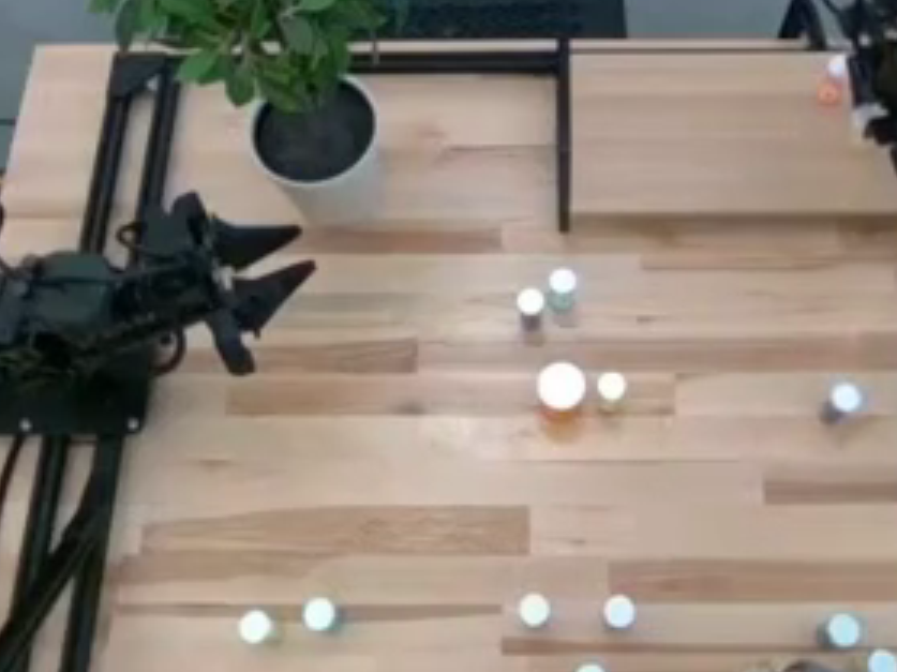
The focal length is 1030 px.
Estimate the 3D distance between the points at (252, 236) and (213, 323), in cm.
10.8
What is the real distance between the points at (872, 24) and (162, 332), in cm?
71.2
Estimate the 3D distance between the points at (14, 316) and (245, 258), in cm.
19.4
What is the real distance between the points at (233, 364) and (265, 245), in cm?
13.0
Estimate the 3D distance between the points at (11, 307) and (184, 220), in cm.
16.3
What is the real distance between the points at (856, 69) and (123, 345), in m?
0.723
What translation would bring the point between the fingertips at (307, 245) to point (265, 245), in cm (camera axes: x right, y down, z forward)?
-4.0, 0.0, 1.1
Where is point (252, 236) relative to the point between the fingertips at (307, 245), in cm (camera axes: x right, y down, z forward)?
-4.8, -0.9, -0.3
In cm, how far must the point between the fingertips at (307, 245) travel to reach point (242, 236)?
5.7
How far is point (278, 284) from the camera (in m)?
0.884
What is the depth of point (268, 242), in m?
0.928
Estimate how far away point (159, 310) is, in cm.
86.2
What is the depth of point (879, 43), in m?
0.993
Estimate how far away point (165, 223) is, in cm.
84.0
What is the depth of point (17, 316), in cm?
84.8
